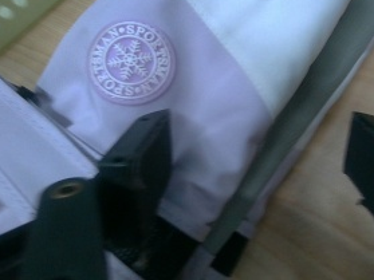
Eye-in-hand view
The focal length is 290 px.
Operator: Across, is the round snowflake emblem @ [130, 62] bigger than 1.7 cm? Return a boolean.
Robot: True
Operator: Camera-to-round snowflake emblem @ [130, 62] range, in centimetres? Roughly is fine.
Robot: 9
